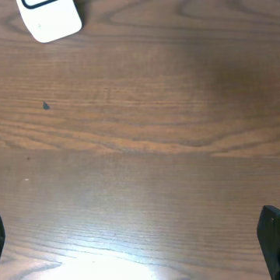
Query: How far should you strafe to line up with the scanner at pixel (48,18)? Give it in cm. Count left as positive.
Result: 13.0
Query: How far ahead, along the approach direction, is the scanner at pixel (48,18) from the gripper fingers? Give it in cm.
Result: 38.5
